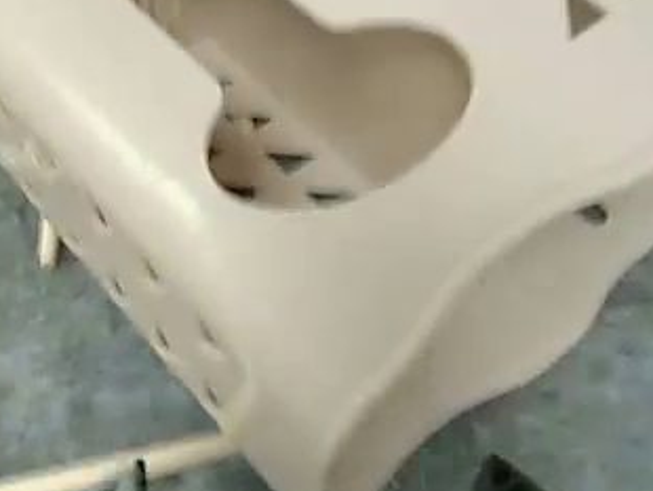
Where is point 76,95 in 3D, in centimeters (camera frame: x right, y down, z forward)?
(-4.0, -2.4, 15.1)

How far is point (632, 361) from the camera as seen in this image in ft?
0.70

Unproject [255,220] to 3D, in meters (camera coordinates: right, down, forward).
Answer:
(-0.010, -0.004, 0.138)

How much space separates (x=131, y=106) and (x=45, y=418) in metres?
0.09

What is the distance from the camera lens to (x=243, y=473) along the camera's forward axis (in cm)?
20.1

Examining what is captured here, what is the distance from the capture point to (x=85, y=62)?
154 mm

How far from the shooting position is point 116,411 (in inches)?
8.22

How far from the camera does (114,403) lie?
0.21m

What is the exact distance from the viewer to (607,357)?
21.5 centimetres

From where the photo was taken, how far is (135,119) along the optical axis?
0.486 feet

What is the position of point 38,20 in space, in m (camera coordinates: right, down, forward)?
(-0.048, -0.037, 0.159)

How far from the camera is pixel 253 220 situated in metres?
0.14

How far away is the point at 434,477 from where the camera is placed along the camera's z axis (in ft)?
0.66
